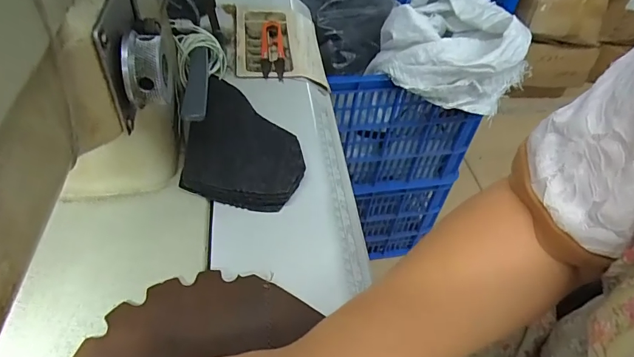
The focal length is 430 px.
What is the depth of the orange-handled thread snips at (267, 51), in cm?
50.6
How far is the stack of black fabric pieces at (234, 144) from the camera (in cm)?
37.9
